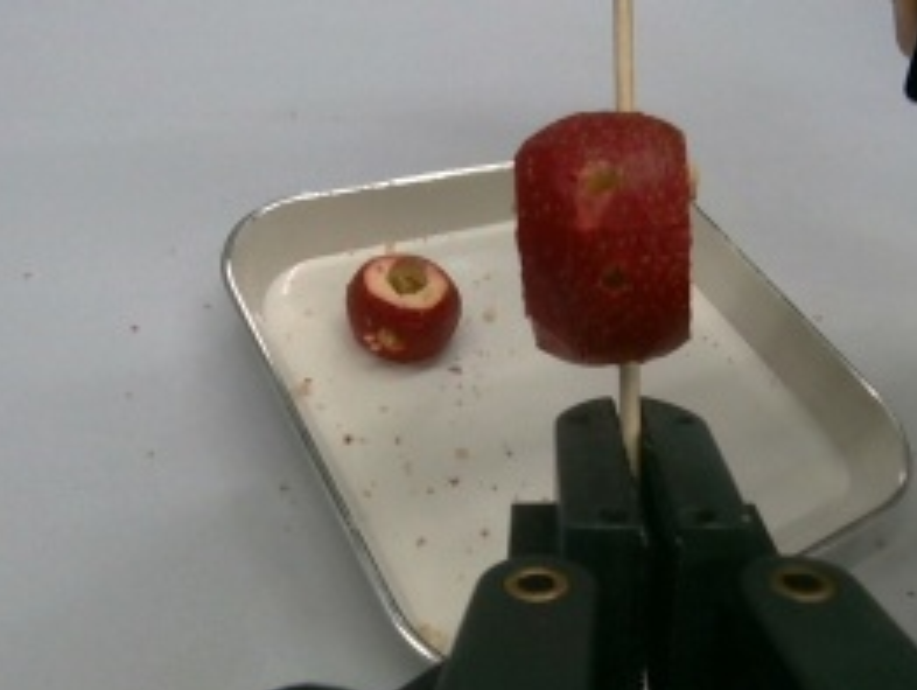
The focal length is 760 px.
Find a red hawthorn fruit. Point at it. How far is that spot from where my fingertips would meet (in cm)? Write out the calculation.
Where the fingertips would meet: pixel (611, 471), depth ≈ 11.4 cm
Red hawthorn fruit: pixel (404, 306), depth ≈ 19.0 cm
Ahead = object depth − fingertip depth = 19.0 − 11.4 = 7.6 cm
Right of the fingertips ≈ -4.5 cm
Down from the fingertips ≈ -3.6 cm
Distance = √(ahead² + right² + down²) = √(7.6² + (-4.5)² + (-3.6)²) = 9.5 cm
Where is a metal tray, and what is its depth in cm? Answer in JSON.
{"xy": [425, 436], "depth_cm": 18.9}
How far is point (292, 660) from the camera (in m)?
0.15
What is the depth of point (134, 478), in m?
0.17
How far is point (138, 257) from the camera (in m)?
0.21
